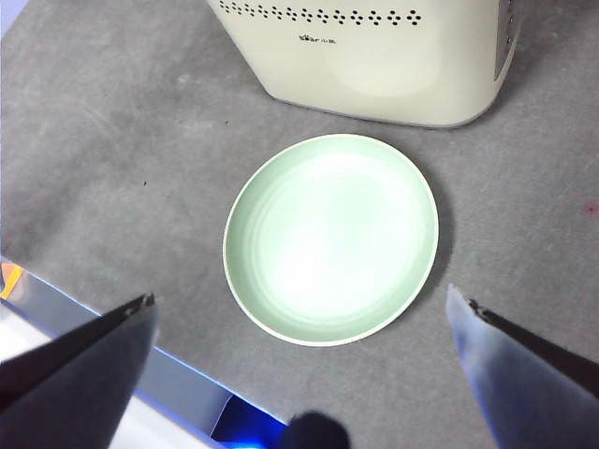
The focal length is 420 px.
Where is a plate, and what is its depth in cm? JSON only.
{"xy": [328, 235], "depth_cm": 39.8}
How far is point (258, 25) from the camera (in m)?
0.346
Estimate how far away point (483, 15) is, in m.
0.279
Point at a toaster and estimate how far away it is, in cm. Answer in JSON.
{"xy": [374, 56], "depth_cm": 32.3}
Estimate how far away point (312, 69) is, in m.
0.374
